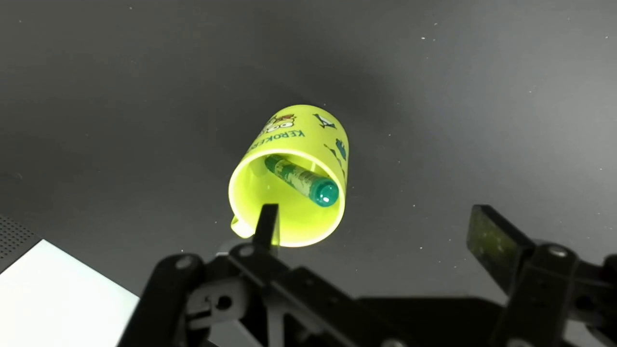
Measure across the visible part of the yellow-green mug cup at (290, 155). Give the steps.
True span ≈ 12.2 cm
Edge pixels: (282, 245), (295, 105)
Apparent span = √((295 − 282)² + (245 − 105)²) = 141 px
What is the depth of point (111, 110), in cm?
35.2
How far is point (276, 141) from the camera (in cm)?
25.2
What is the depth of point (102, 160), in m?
0.385
